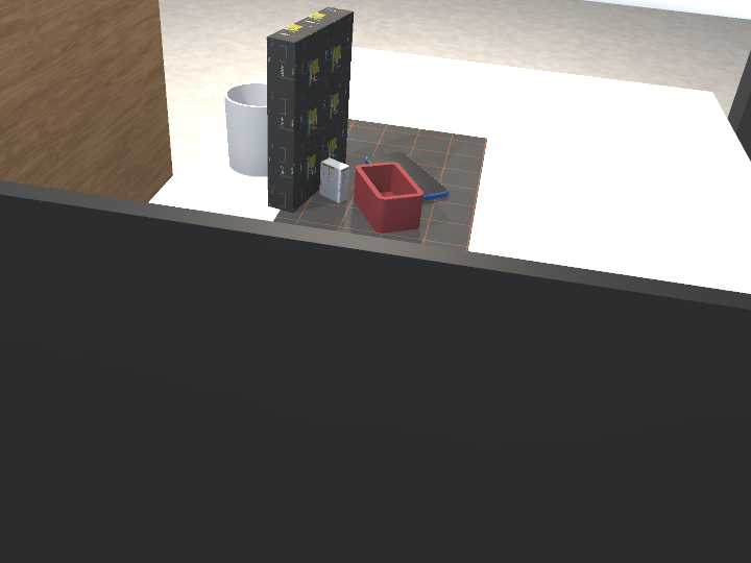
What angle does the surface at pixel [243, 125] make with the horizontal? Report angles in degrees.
89
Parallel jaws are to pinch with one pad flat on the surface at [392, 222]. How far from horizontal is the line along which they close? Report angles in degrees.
0
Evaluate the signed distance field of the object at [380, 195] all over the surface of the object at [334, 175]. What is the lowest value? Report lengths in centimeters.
0.9
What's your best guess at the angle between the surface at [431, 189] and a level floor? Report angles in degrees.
1
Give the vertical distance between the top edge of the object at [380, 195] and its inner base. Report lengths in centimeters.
4.3
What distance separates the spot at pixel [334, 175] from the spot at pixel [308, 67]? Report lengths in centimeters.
15.7
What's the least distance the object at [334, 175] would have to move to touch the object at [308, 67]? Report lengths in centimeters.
0.7
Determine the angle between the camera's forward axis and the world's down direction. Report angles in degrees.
56
